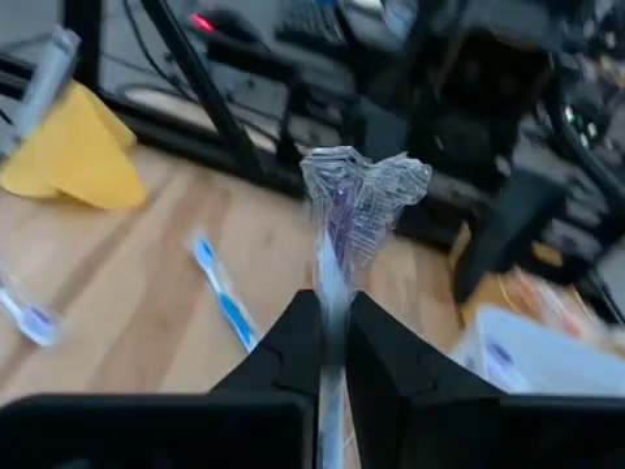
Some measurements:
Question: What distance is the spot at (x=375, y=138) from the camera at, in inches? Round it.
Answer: That's 8 inches.

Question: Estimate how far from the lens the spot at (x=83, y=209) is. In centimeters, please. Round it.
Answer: Its depth is about 41 centimeters.

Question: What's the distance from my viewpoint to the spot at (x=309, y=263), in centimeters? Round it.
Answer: Estimated at 46 centimeters.

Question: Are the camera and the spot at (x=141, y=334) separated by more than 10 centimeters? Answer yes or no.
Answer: Yes

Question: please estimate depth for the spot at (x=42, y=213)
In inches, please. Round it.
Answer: The spot at (x=42, y=213) sits about 15 inches away.

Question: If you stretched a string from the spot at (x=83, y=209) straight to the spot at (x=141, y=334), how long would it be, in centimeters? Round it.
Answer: Best guess: 16 centimeters.

